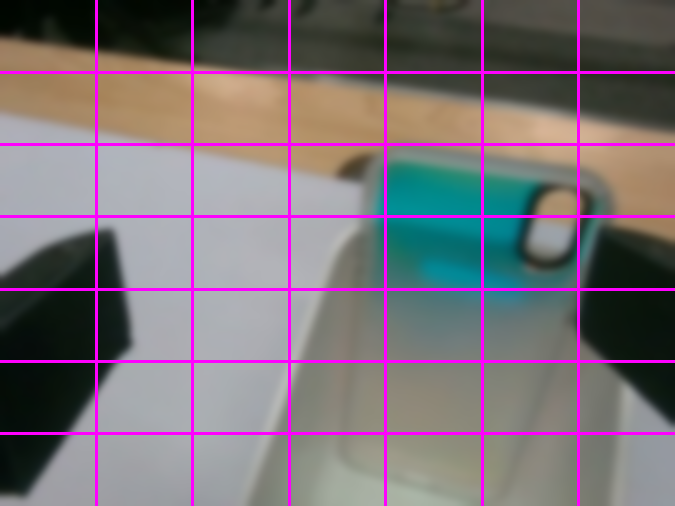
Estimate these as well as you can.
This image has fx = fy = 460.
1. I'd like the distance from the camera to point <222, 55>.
~139.9 centimetres
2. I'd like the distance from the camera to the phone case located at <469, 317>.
~15.9 centimetres
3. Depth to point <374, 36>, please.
~135.6 centimetres
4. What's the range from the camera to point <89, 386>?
~7.4 centimetres
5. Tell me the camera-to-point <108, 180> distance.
~31.7 centimetres
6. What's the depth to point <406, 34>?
~134.8 centimetres
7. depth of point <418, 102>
~34.9 centimetres
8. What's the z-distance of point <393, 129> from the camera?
~33.9 centimetres
